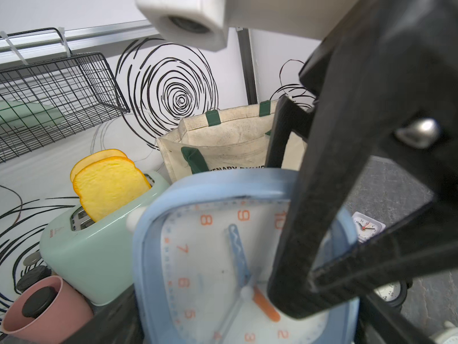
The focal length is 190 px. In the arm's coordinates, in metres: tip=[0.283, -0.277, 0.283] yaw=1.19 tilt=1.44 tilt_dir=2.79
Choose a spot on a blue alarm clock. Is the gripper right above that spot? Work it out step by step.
Blue alarm clock: at (207, 252)
Going straight down, the gripper lands at: (249, 282)
Offset right in the picture ≈ -0.014 m
Offset up in the picture ≈ -0.001 m
Picture right, in the arm's axes = (cos(yaw), sin(yaw)) = (cos(1.19), sin(1.19)) = (0.372, 0.928)
Picture up, in the arm's axes = (-sin(yaw), cos(yaw)) = (-0.928, 0.372)
Move = offset right * picture right + offset up * picture up = -0.014 * (0.372, 0.928) + (-0.001) * (-0.928, 0.372) = (-0.004, -0.013) m
Goal = tip + move = (0.283, -0.277) + (-0.004, -0.013) = (0.279, -0.290) m
Length of the move = sqrt((-0.004)^2 + (-0.013)^2) = 0.014 m
Lined up (within 0.02 m)? 0.014 < 0.02, so yes
